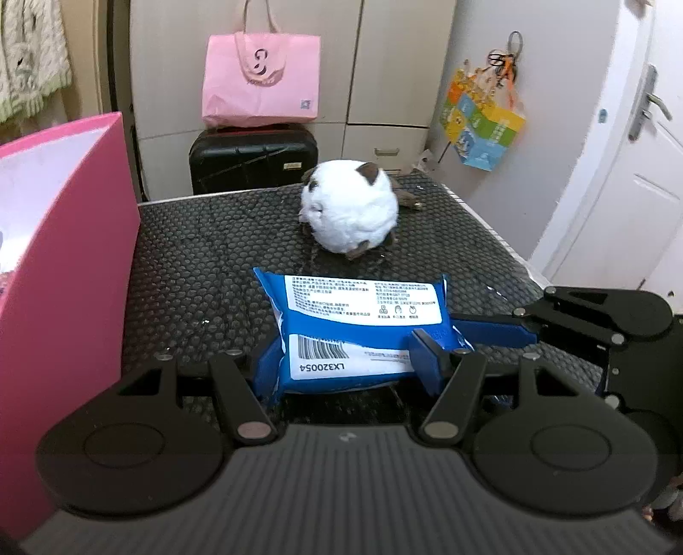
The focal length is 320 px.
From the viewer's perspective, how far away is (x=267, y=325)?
7.82 inches

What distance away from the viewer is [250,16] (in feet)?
2.189

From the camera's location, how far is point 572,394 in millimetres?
64

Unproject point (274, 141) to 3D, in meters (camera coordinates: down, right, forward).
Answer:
(-0.323, -0.186, 0.778)

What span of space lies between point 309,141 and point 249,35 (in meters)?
0.362

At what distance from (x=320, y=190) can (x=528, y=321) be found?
0.541 feet

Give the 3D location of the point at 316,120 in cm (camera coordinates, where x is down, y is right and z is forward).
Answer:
(-47.6, -9.3, 97.1)

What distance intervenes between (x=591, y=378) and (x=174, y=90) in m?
1.077

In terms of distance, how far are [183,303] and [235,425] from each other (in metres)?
0.167

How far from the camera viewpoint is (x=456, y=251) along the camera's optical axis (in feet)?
0.946

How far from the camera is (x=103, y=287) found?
0.150m

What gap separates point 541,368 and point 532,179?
783mm

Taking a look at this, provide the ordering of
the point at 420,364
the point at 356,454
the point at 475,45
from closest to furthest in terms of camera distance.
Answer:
the point at 356,454 → the point at 420,364 → the point at 475,45

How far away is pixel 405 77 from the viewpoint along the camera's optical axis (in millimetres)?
953

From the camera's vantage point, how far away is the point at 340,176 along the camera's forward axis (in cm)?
22.7

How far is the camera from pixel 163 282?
21.2 centimetres

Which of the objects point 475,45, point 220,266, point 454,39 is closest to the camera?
point 220,266

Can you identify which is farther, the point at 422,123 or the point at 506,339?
the point at 422,123

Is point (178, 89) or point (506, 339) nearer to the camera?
point (506, 339)

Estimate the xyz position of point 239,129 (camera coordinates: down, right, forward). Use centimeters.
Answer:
(-38.0, -29.7, 80.2)

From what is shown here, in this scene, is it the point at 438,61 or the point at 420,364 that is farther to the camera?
the point at 438,61

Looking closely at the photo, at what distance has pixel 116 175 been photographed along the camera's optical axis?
0.186 m

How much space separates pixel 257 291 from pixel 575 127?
2.437 ft
